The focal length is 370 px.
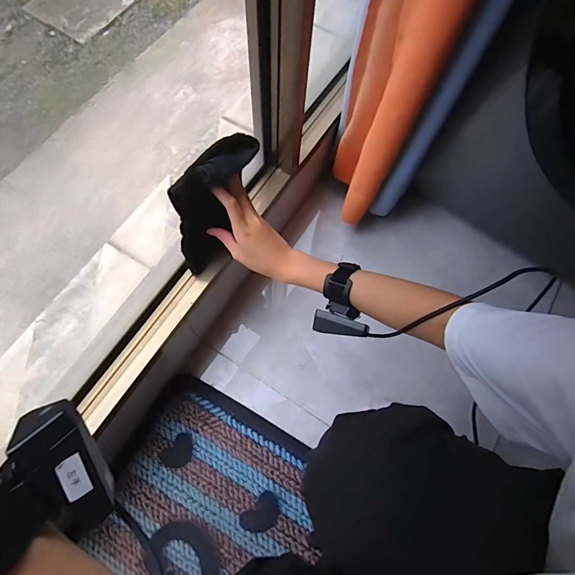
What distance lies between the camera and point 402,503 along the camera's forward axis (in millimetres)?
289

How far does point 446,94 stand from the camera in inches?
18.47

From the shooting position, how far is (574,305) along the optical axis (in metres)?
0.76

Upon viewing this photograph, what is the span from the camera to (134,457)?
0.61 m

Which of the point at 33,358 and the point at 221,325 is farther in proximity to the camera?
the point at 221,325

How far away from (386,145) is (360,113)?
0.10 meters

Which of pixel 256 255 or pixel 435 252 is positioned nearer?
pixel 256 255

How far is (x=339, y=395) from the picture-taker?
0.64 m

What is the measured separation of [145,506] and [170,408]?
0.15 meters

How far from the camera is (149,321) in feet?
1.72

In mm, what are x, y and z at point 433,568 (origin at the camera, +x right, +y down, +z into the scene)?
(106, 203, 271)

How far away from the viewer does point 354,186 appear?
2.090 ft

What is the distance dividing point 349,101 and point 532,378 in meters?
0.51

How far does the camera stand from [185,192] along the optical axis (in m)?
0.41

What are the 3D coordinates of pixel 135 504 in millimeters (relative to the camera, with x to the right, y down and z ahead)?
(-237, 339, 584)

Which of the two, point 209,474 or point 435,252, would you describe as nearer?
point 209,474

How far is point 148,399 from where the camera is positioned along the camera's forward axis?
0.63m

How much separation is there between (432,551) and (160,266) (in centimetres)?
46.6

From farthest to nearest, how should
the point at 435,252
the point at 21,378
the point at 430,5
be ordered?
1. the point at 435,252
2. the point at 21,378
3. the point at 430,5

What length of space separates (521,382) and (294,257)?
0.975 ft

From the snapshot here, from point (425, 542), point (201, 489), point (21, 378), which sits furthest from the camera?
point (201, 489)

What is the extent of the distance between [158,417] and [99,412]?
173 mm

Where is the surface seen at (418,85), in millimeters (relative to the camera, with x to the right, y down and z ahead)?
(159, -244, 452)
